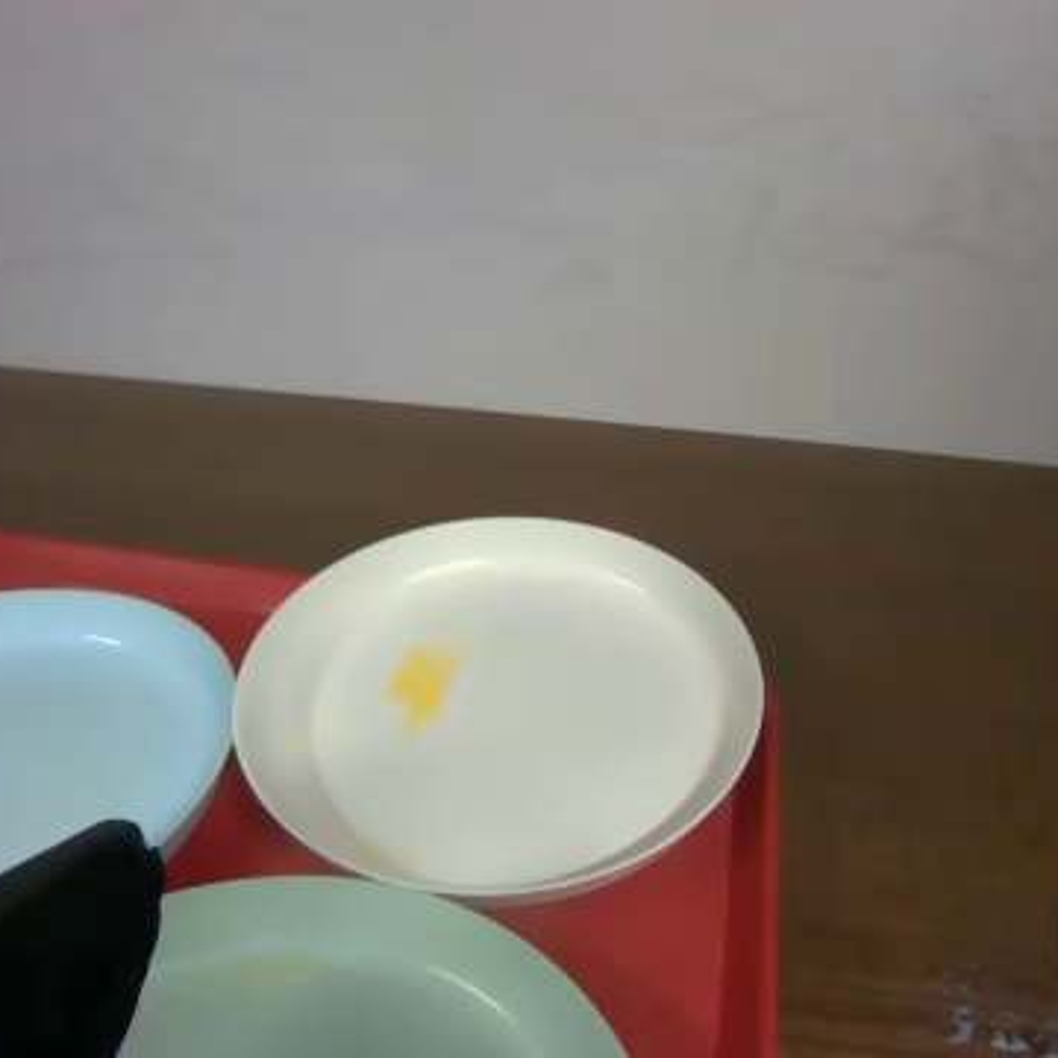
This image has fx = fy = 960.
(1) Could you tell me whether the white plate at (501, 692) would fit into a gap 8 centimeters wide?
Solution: No
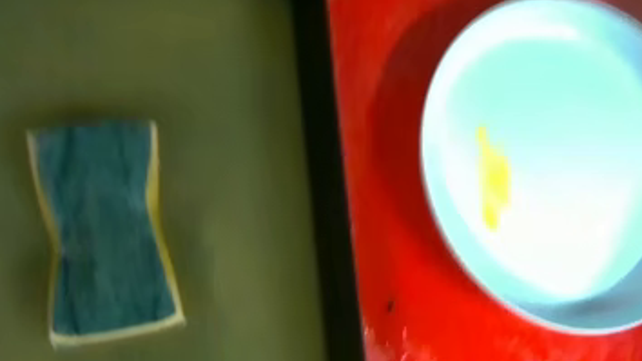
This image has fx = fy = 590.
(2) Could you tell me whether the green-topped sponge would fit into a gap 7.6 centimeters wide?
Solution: Yes
